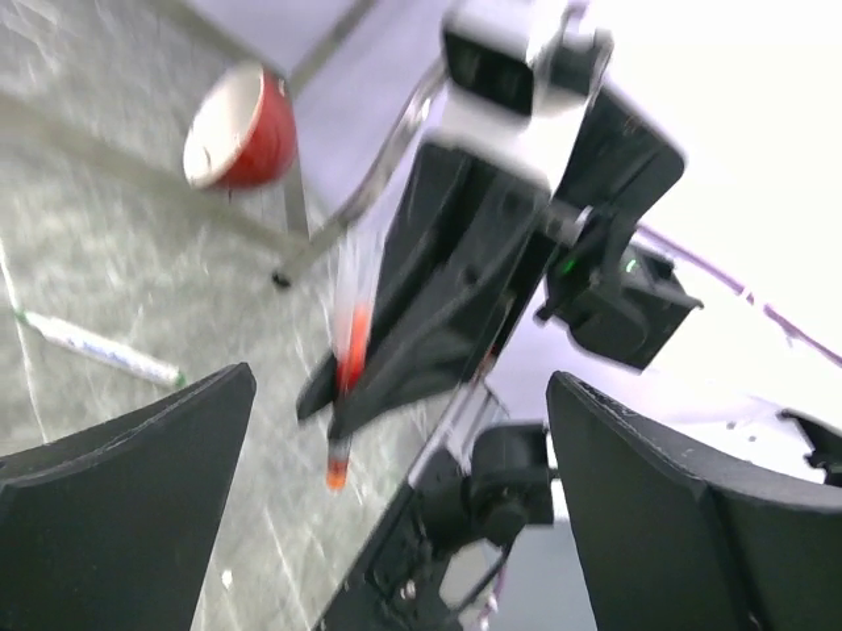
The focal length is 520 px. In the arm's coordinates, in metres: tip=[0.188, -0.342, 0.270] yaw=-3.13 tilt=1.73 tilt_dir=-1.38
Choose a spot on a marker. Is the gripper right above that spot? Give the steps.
Marker: at (69, 335)
Where the gripper would land: (44, 629)
Gap right in the picture ≈ -0.080 m (measured parallel to the ground, though from here the point appears right of the landing spot)
Gap up in the picture ≈ 0.152 m
Picture right, in the arm's axes = (cos(yaw), sin(yaw)) = (cos(-3.13), sin(-3.13)) = (-1.000, -0.012)
Picture up, in the arm's axes = (-sin(yaw), cos(yaw)) = (0.012, -1.000)
Move = gap right · picture right + gap up · picture up = -0.080 · (-1.000, -0.012) + 0.152 · (0.012, -1.000) = (0.082, -0.151) m
Target = tip + move = (0.188, -0.342) + (0.082, -0.151) = (0.270, -0.493) m
Length of the move = √(0.082² + (-0.151)²) = 0.172 m
Lined up (within 0.02 m)? 0.172 ≥ 0.02, so no
